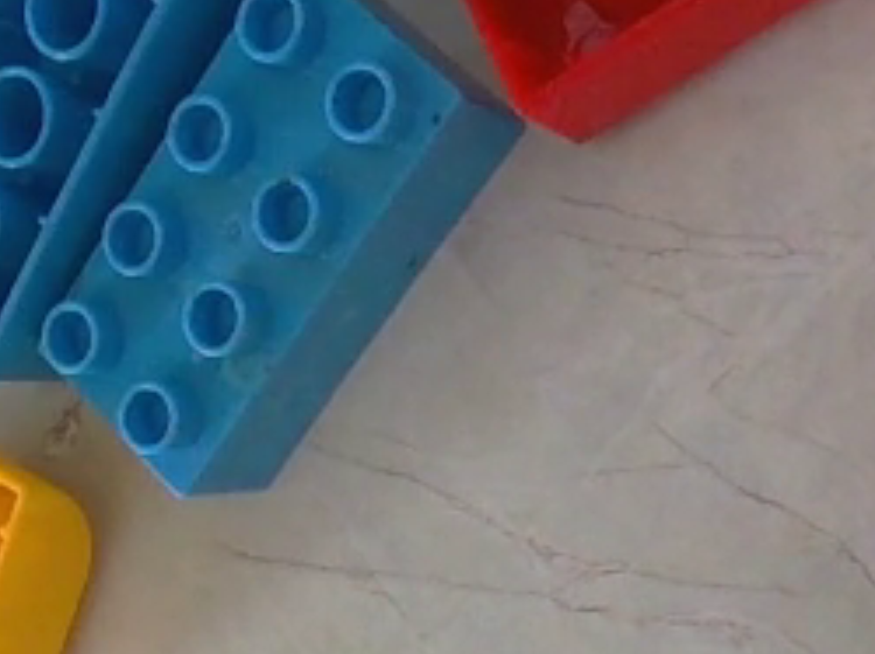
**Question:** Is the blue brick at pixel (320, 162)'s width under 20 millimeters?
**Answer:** no

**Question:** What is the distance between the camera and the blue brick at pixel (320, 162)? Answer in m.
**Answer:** 0.167 meters

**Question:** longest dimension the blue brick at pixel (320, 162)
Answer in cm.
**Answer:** 6.0 centimeters

